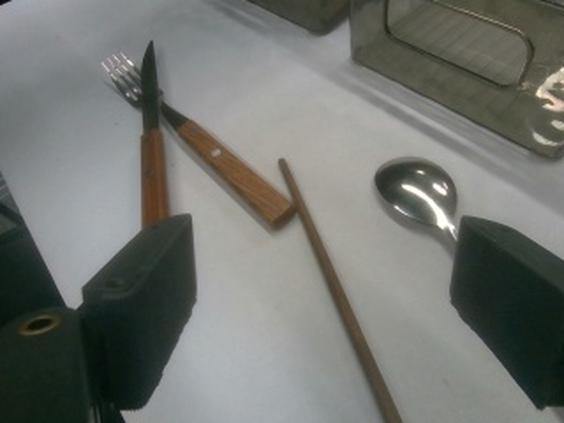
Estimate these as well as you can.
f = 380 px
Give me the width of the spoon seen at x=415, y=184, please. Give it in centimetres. 4.5 centimetres
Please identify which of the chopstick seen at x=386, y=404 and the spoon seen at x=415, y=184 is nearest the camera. the chopstick
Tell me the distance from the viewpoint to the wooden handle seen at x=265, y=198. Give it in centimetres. 20.5 centimetres
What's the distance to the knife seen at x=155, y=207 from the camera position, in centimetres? 20.9 centimetres
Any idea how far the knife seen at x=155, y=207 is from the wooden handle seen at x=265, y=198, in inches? 2.4 inches
